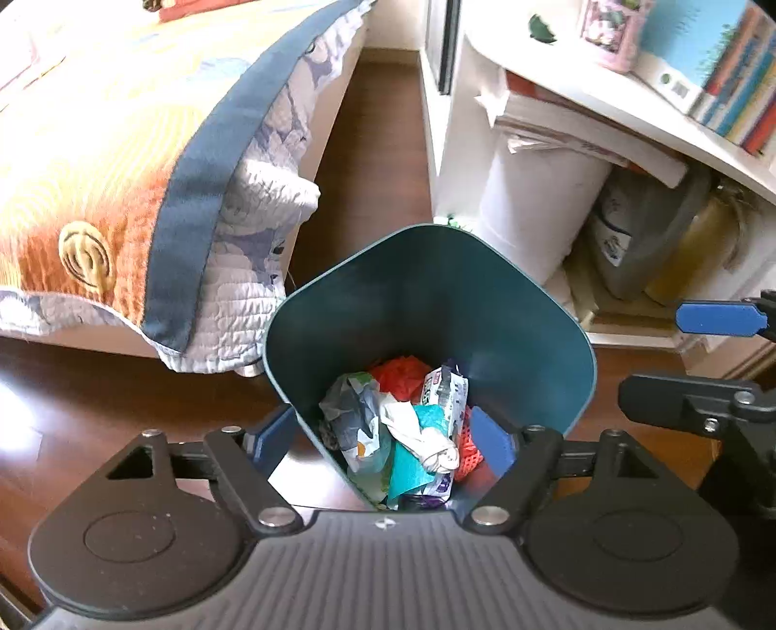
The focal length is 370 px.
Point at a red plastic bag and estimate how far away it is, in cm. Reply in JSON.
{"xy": [400, 377], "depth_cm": 42.4}
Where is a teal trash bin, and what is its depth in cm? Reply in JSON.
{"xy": [435, 294], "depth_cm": 35.9}
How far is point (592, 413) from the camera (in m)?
0.465
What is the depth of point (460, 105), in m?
0.446
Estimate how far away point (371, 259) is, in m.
0.299
